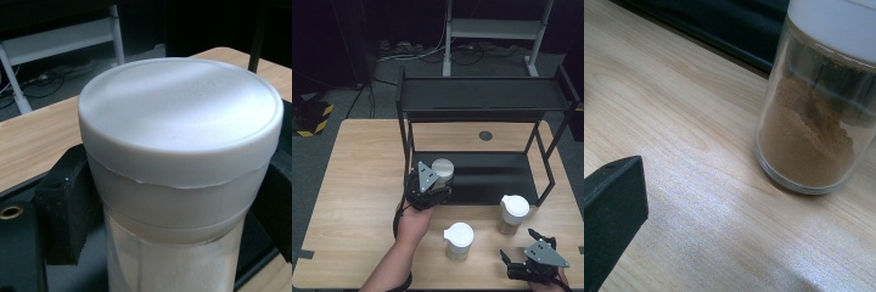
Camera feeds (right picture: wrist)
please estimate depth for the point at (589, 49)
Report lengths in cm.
21.7 centimeters.
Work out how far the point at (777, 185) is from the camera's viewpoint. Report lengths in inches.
5.8 inches.
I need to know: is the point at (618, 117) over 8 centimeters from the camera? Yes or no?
Yes.
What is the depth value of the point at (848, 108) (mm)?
98 millimeters.
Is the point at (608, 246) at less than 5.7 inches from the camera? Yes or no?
Yes.
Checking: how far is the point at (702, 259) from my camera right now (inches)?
4.5 inches.
